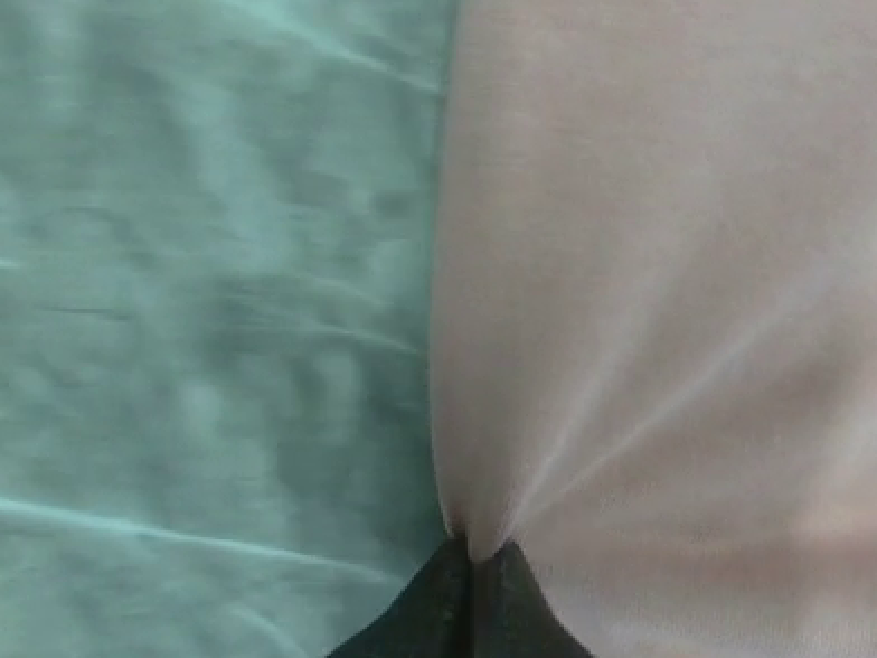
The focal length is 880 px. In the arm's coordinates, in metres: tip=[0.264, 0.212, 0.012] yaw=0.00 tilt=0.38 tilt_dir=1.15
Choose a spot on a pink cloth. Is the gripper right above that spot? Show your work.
Pink cloth: pixel (822, 222)
Where the gripper would land: (478, 558)
Gap right in the picture ≈ 0.051 m
Gap up in the picture ≈ 0.055 m
Picture right, in the arm's axes = (cos(yaw), sin(yaw)) = (cos(0.00), sin(0.00)) = (1.000, 0.000)
Picture up, in the arm's axes = (-sin(yaw), cos(yaw)) = (0.000, 1.000)
Move = gap right · picture right + gap up · picture up = 0.051 · (1.000, 0.000) + 0.055 · (0.000, 1.000) = (0.051, 0.055) m
Target = tip + move = (0.264, 0.212) + (0.051, 0.055) = (0.315, 0.267) m
Distance to move = √(0.051² + 0.055²) = 0.075 m
Lined up (within 0.02 m)? 0.075 ≥ 0.02, so no
